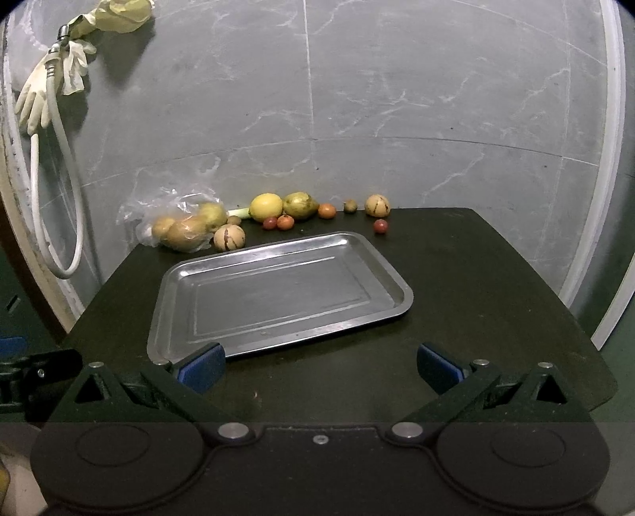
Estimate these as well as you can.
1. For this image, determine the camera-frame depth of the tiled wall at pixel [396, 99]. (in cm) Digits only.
45.1
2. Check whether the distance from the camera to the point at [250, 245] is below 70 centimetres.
yes
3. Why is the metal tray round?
The metal tray isn't round; it is rectangular with rounded corners.
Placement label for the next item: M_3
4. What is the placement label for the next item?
The placement label for the next item is M_3.
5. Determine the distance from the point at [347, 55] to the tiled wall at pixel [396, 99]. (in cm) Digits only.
11.7
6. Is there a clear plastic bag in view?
Yes, there is a clear plastic bag on the left side of the table.
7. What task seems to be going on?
Sorting or picking up produce
